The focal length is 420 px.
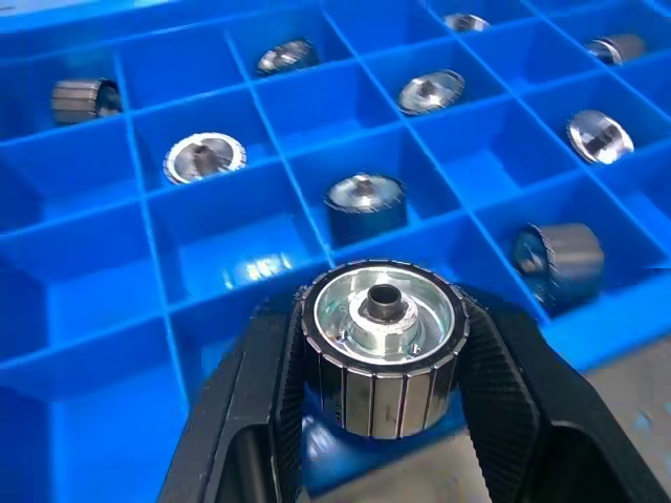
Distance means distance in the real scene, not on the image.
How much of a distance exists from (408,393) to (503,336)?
0.020 meters

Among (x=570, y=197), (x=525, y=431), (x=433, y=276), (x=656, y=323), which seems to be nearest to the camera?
(x=525, y=431)

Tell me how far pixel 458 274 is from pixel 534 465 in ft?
0.376

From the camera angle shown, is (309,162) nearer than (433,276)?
No

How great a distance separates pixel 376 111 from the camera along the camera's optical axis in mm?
200

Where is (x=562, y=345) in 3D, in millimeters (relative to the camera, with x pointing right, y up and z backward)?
(62, -25, -109)

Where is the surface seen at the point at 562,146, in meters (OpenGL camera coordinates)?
(0.098, 0.044, -0.173)

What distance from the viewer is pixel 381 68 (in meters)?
0.207

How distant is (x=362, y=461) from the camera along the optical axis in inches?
3.84

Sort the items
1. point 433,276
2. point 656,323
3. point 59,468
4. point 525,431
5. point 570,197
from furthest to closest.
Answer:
1. point 570,197
2. point 59,468
3. point 656,323
4. point 433,276
5. point 525,431

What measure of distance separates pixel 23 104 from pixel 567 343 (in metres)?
0.254

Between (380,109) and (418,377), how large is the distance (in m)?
0.153

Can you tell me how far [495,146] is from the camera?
0.682ft

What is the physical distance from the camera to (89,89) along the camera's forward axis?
0.633ft

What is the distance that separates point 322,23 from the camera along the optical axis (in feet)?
0.741

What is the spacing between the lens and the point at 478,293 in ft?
0.284

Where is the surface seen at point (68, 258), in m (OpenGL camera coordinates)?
(-0.103, -0.003, -0.162)

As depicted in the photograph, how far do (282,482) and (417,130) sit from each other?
0.157m

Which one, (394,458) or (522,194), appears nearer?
(394,458)

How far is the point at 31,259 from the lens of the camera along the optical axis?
15.6 cm

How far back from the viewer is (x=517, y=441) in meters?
0.063

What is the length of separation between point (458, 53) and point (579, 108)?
0.066 m

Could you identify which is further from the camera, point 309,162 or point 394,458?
point 309,162
